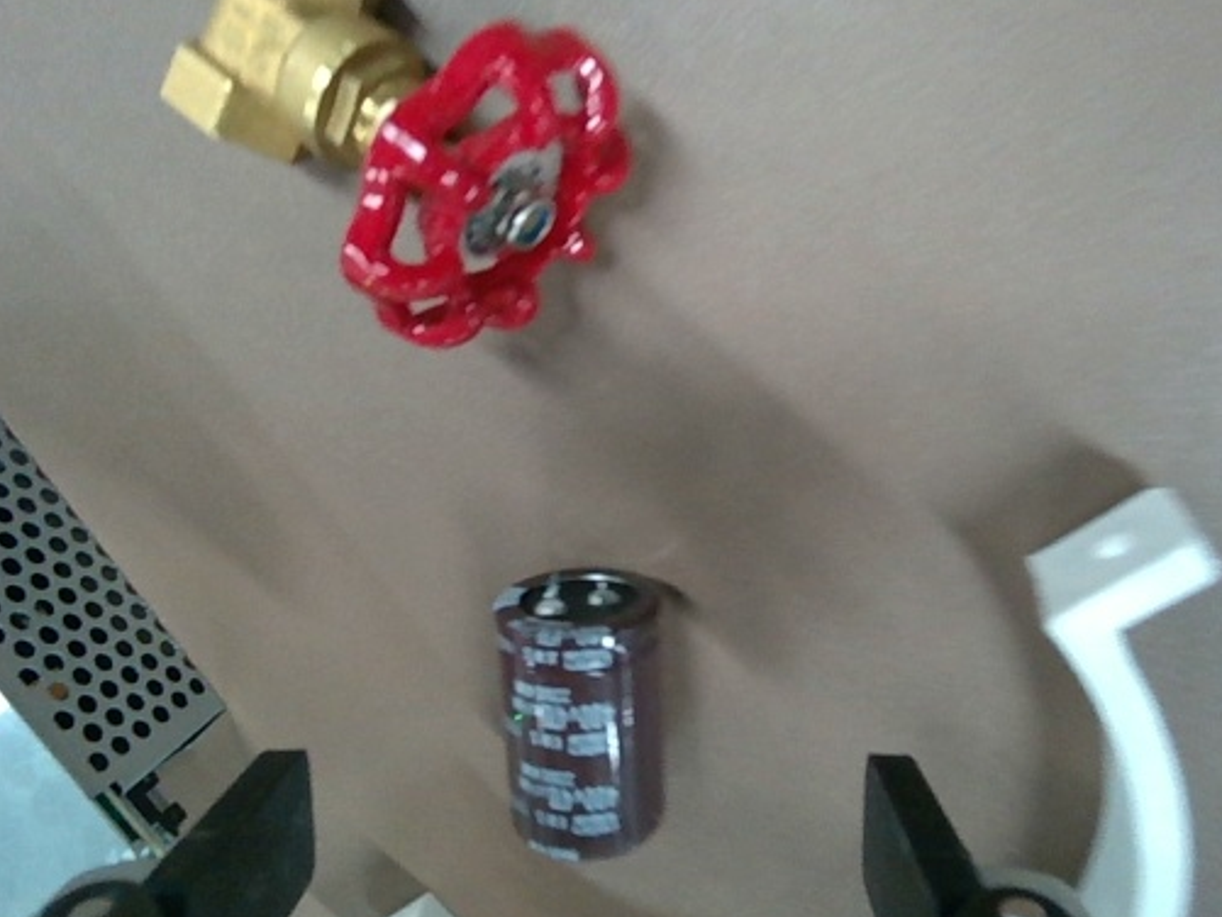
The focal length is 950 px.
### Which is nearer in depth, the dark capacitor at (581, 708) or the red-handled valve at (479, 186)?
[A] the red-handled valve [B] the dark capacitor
A

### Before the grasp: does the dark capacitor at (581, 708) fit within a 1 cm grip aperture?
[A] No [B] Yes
A

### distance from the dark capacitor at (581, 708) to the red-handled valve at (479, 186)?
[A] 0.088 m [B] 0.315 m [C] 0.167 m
A

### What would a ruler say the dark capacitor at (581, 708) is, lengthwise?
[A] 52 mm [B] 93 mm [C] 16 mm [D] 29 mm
A

